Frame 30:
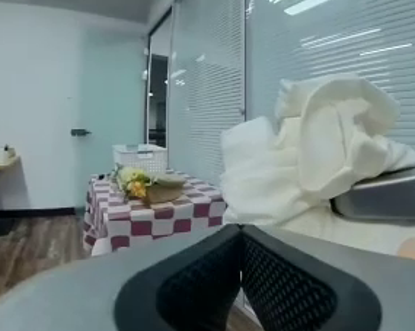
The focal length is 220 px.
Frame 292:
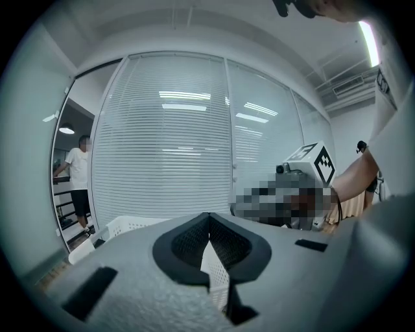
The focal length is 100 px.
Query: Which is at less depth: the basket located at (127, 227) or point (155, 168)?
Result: The basket located at (127, 227)
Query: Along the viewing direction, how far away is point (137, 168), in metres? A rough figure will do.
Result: 0.6 meters
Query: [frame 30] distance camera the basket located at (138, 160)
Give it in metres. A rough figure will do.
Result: 1.1 meters
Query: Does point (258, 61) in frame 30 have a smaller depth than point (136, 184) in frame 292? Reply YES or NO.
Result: NO
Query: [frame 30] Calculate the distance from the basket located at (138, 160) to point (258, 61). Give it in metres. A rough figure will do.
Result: 0.8 meters
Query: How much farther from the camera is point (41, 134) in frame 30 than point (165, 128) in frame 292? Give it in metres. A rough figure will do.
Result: 1.6 meters
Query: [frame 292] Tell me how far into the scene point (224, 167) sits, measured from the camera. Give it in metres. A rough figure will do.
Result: 0.7 meters
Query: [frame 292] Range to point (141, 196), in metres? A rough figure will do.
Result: 0.6 meters
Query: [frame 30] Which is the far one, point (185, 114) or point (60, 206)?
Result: Point (60, 206)
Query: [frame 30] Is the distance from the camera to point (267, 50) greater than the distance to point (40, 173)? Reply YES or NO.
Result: NO
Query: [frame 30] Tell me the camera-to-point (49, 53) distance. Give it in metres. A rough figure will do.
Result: 2.1 meters
